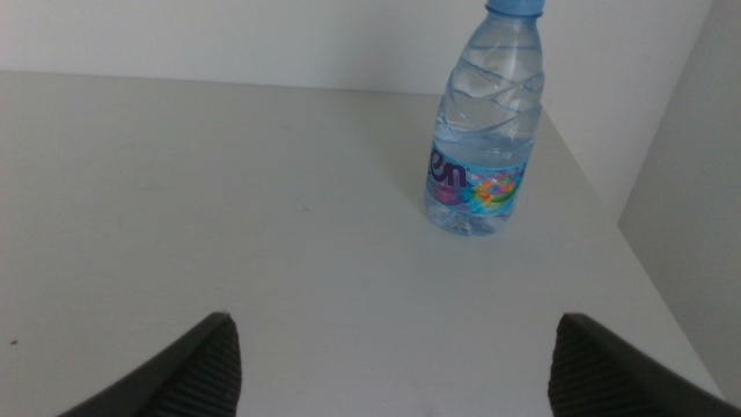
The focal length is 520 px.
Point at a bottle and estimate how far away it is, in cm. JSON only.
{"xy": [490, 103], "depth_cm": 31.6}
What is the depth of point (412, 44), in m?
0.531
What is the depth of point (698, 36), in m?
0.513
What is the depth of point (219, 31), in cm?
51.8
